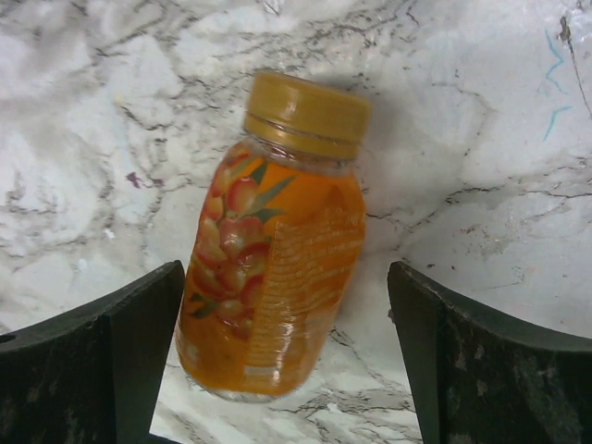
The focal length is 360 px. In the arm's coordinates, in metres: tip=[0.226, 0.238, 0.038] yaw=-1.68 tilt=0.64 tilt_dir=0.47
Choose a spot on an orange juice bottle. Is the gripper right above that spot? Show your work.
Orange juice bottle: at (278, 242)
Where the gripper would land: (284, 272)
Gap right in the picture ~ 0.012 m
Gap up in the picture ~ 0.026 m
Picture right, in the arm's axes = (cos(yaw), sin(yaw)) = (cos(-1.68), sin(-1.68)) = (-0.109, -0.994)
Picture up, in the arm's axes = (-sin(yaw), cos(yaw)) = (0.994, -0.109)
Move = gap right * picture right + gap up * picture up = 0.012 * (-0.109, -0.994) + 0.026 * (0.994, -0.109) = (0.025, -0.015) m
New position = tip + move = (0.226, 0.238) + (0.025, -0.015) = (0.251, 0.223) m
Distance to move = sqrt(0.025**2 + (-0.015)**2) = 0.029 m
Lined up (within 0.02 m)? 0.029 >= 0.02, so no
